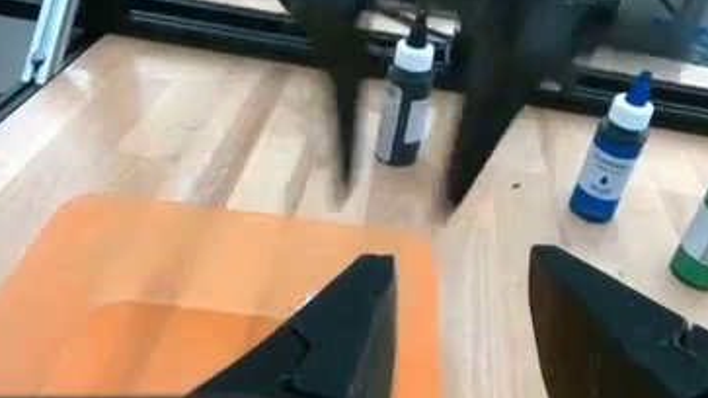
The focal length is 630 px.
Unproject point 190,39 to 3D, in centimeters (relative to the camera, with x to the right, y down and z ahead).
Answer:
(-15.3, -15.1, 60.0)

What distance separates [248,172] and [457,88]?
23.2cm

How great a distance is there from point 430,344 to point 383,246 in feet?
0.20

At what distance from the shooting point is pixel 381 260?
0.323 feet

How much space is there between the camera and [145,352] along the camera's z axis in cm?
32.8

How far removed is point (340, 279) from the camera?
0.09 meters

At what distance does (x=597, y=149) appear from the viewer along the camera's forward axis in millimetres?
427

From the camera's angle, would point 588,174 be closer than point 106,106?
Yes

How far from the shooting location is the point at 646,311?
7.6 centimetres

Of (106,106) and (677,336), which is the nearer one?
(677,336)

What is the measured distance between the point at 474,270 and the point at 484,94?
19.9 cm

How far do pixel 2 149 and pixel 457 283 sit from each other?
323 mm

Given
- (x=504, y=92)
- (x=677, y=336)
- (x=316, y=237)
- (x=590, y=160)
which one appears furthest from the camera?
(x=590, y=160)

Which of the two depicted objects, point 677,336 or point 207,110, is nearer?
point 677,336

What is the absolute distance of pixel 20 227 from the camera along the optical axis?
15.41 inches

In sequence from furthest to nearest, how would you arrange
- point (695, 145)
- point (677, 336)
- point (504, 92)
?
point (695, 145) > point (504, 92) > point (677, 336)

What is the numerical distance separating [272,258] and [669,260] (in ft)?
0.92

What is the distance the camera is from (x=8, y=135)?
18.19 inches

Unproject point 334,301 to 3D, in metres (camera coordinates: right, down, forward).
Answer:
(-0.002, 0.013, 0.082)

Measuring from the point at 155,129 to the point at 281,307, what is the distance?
8.18 inches

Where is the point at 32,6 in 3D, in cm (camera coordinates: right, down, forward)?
(-30.0, -18.1, 60.3)

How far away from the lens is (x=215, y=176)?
0.45 metres

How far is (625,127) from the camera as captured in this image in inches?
16.00
